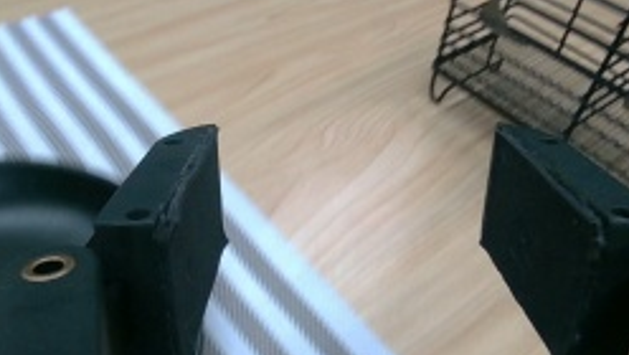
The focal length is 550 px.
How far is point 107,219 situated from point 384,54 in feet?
1.195

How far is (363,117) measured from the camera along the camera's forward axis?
0.361 metres

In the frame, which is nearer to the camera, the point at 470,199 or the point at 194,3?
the point at 470,199

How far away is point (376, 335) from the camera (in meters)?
0.251

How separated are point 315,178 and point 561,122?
17.2cm

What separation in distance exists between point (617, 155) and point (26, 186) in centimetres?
34.3

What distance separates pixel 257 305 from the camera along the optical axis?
0.850ft

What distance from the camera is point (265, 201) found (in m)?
0.306

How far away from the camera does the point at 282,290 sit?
26.6 cm

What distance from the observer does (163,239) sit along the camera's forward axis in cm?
7.3

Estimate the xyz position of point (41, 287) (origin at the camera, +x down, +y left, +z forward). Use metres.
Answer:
(0.013, 0.033, 0.066)

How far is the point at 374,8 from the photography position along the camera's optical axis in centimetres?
46.3

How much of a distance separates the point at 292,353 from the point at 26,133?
8.54 inches

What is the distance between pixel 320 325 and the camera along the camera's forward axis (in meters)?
0.253

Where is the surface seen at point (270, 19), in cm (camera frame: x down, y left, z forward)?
(-12.6, 3.5, 44.3)

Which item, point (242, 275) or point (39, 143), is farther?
point (39, 143)

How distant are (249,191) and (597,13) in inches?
14.22

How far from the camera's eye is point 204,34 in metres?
0.423

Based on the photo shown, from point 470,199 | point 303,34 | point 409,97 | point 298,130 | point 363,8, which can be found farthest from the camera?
point 363,8

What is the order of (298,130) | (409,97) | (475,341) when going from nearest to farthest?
1. (475,341)
2. (298,130)
3. (409,97)

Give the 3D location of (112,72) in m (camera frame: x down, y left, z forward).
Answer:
(-0.073, 0.139, 0.384)

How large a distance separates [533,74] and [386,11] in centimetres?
13.2

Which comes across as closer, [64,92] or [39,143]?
[39,143]
